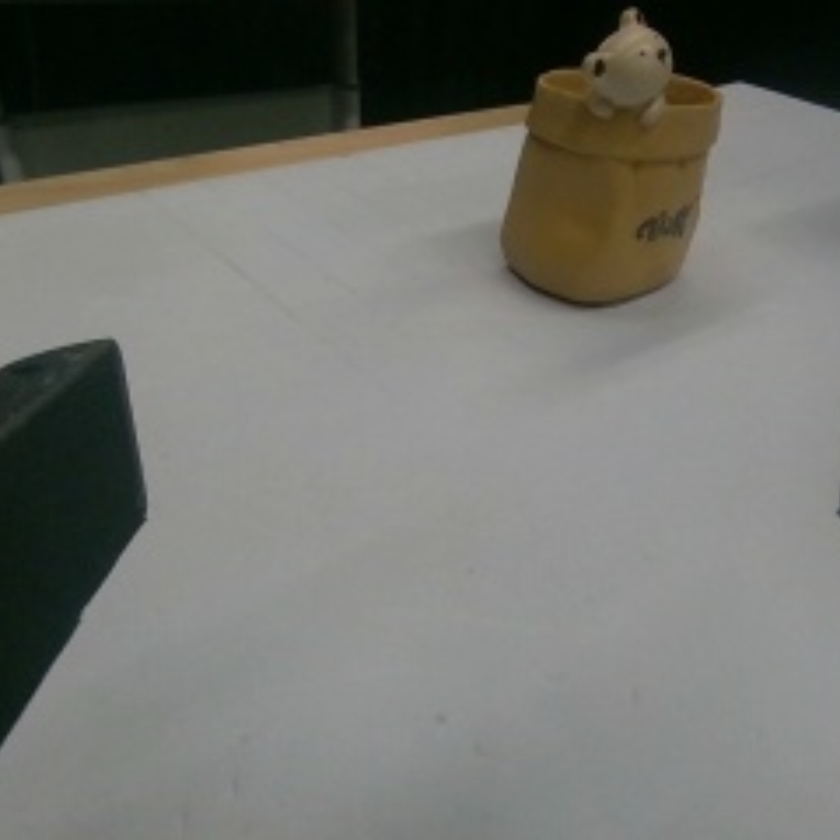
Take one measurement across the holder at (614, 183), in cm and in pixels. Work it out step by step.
True span ≈ 7.4 cm
Edges: (519, 166), (697, 205)
Span in pixels = √((697 - 519)² + (205 - 166)²) = 182 px
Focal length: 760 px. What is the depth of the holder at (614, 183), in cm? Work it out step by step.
Depth = focal length × true span / span in pixels = 760 × 7.4 / 182 = 30.9 cm
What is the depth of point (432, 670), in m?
0.17
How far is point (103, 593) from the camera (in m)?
0.18
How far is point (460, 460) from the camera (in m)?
0.23
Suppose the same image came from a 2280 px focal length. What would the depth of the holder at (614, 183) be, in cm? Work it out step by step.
Depth = focal length × true span / span in pixels = 2280 × 7.4 / 182 = 92.7 cm
